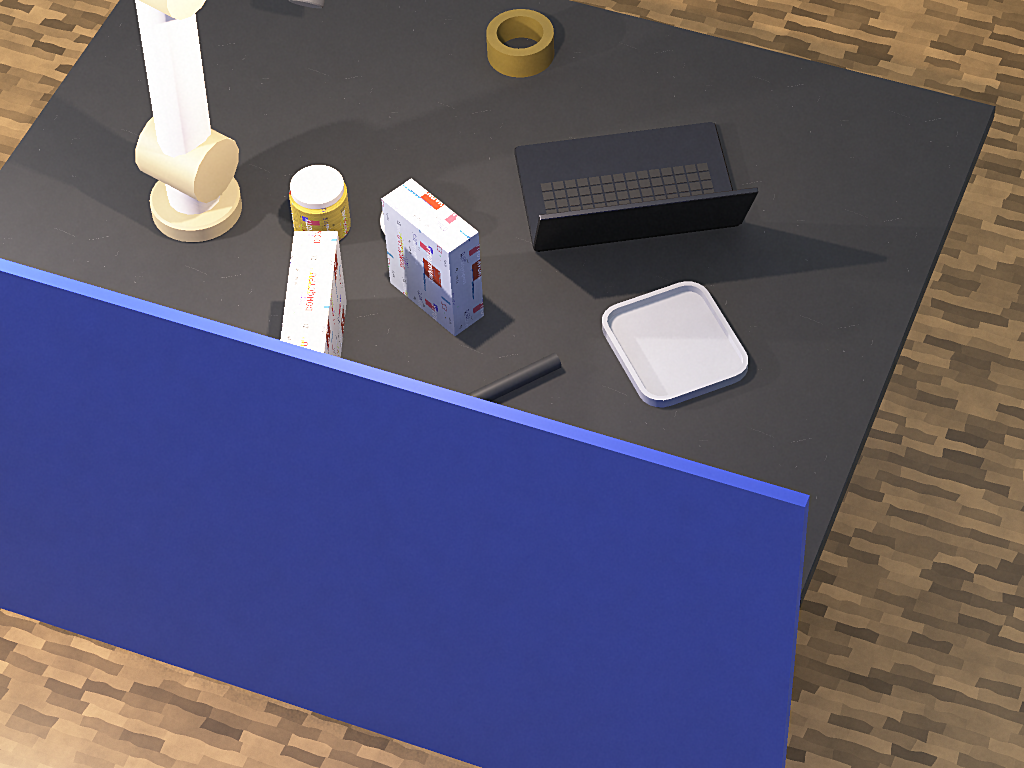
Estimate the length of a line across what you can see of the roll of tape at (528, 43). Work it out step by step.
Actual size ≈ 10.7 cm
Opposite edges: (487, 43), (553, 43)
Size in the image = 553 - 487 = 66 px
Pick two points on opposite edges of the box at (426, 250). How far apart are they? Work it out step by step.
Actual size ≈ 19.1 cm
Opposite edges: (383, 214), (482, 297)
Size in the image = sqrt((482 - 383)^2 + (297 - 214)^2) = 129 px
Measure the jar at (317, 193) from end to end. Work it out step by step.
Actual size ≈ 10.3 cm
Opposite edges: (314, 165), (322, 231)
Size in the image = sqrt((322 - 314)^2 + (231 - 165)^2) = 66 px
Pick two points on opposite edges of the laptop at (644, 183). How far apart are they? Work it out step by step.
Actual size ≈ 32.2 cm
Opposite edges: (523, 199), (728, 173)
Size in the image = sqrt((728 - 523)^2 + (199 - 173)^2) = 207 px
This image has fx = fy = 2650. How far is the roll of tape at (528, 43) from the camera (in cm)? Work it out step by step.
Depth = focal length * actual size / size in the image = 2650 * 10.7 / 66 = 429.6 cm
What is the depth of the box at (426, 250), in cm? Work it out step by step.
Depth = focal length * actual size / size in the image = 2650 * 19.1 / 129 = 392.4 cm
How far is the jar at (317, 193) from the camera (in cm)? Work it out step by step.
Depth = focal length * actual size / size in the image = 2650 * 10.3 / 66 = 413.6 cm
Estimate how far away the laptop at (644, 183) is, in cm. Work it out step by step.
Depth = focal length * actual size / size in the image = 2650 * 32.2 / 207 = 412.2 cm
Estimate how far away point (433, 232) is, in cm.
383.8
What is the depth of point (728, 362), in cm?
390.7
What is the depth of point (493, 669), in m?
3.98
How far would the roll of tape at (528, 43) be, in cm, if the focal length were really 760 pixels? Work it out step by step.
Depth = focal length * actual size / size in the image = 760 * 10.7 / 66 = 123.2 cm
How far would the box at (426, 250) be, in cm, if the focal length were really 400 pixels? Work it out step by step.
Depth = focal length * actual size / size in the image = 400 * 19.1 / 129 = 59.2 cm
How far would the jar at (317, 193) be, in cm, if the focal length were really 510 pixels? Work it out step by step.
Depth = focal length * actual size / size in the image = 510 * 10.3 / 66 = 79.6 cm
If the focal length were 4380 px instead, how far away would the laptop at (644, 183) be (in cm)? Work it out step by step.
Depth = focal length * actual size / size in the image = 4380 * 32.2 / 207 = 681.3 cm
